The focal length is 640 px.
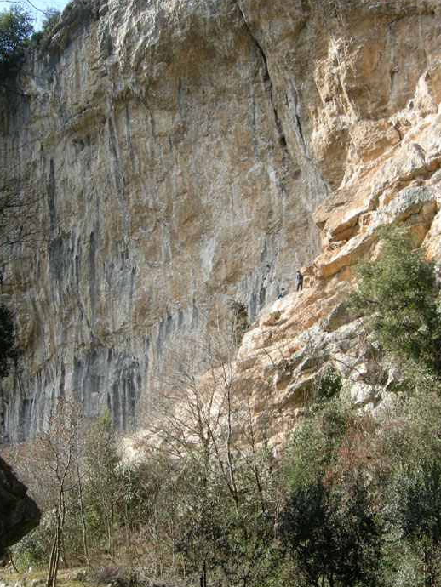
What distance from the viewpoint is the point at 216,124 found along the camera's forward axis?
2964 centimetres

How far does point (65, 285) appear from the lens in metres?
34.5

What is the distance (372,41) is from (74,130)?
55.9 feet

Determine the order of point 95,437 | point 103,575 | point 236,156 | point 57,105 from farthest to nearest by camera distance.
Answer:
point 57,105, point 236,156, point 95,437, point 103,575

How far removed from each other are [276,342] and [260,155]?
413 inches

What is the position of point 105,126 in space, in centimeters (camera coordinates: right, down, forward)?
(-595, -863, 3301)

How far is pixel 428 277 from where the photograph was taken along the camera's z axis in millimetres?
17279

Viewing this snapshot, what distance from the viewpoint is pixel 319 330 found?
20.0 m

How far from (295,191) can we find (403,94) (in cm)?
602

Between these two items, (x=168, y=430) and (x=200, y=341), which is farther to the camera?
(x=200, y=341)

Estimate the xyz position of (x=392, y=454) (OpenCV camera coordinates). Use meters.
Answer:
(3.63, 3.41, 13.63)

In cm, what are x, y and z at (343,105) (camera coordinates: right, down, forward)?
(473, -722, 2476)

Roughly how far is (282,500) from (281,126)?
64.6ft

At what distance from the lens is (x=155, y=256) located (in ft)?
102

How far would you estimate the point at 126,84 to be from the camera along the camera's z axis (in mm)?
31272

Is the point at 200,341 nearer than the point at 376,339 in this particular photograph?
No

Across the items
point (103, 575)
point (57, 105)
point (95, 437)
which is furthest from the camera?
point (57, 105)

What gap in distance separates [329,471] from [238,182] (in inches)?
688

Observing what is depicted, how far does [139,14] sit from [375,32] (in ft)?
39.7

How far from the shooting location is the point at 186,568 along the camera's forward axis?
13319 mm

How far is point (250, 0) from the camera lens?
1033 inches

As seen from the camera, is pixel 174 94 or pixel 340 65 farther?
pixel 174 94

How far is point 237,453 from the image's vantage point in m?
16.6
